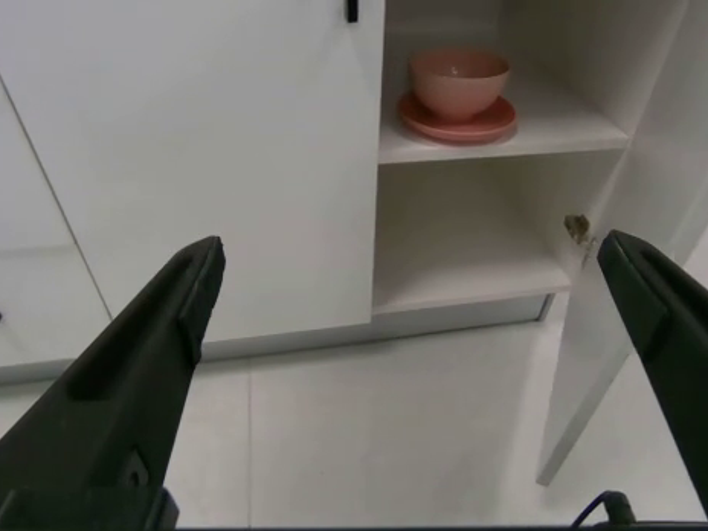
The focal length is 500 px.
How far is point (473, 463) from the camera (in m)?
0.774
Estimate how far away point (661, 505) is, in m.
0.739
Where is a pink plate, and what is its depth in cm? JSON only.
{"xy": [492, 124], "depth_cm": 70.1}
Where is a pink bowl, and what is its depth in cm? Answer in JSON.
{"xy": [450, 84], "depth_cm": 66.9}
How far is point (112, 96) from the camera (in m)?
0.531
